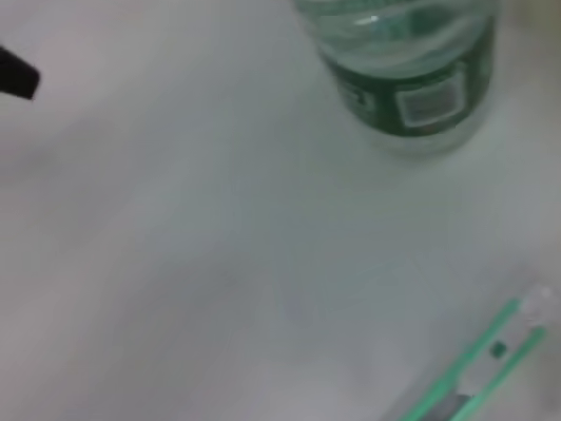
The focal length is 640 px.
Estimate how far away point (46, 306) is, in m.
0.27
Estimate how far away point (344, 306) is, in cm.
24.4
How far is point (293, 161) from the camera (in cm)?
26.5
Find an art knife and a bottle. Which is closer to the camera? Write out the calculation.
Art knife: at (479, 363), depth ≈ 22.9 cm
Bottle: at (407, 31), depth ≈ 16.2 cm
Depths: 16.2 < 22.9
Answer: bottle
